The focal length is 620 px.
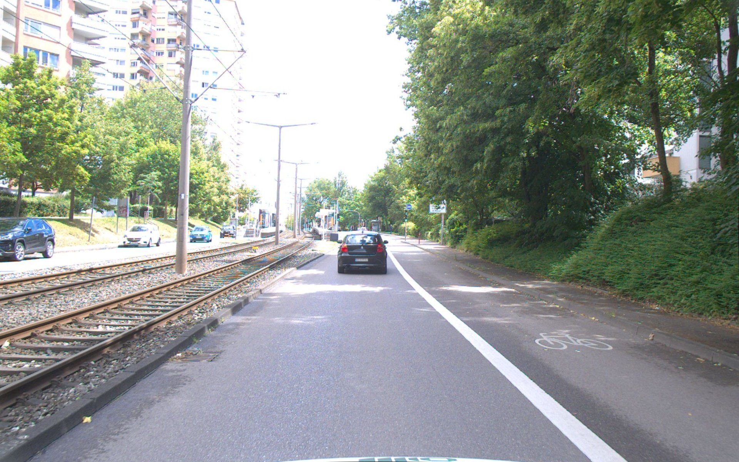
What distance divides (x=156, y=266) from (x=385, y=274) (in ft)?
29.7

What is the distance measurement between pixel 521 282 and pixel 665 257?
485 centimetres

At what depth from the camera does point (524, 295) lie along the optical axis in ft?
49.5

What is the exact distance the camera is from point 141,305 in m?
12.6

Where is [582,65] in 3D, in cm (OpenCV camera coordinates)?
(305, -227, 915)

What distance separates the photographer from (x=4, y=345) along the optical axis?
7926 mm

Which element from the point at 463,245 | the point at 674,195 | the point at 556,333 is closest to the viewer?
the point at 556,333

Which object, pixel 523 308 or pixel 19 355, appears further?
pixel 523 308

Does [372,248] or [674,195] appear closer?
[674,195]

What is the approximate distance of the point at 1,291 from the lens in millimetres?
14253

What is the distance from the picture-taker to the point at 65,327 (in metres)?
9.44

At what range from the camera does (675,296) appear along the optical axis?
11.7 m

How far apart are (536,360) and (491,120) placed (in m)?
13.1

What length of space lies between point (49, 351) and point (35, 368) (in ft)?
3.19

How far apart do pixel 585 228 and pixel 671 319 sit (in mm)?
11602

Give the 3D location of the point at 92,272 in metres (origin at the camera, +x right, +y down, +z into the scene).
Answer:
(-8.87, 1.35, 19.49)

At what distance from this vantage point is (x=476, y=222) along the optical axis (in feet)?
123

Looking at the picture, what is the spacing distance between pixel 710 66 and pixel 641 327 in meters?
6.27

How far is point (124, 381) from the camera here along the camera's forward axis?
5789 millimetres

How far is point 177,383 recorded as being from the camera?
618cm

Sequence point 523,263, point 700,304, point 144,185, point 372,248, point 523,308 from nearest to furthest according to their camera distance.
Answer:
point 700,304 < point 523,308 < point 372,248 < point 523,263 < point 144,185

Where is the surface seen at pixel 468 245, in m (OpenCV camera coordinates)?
(5.53, 1.03, 36.97)

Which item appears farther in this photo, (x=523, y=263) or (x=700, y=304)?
(x=523, y=263)
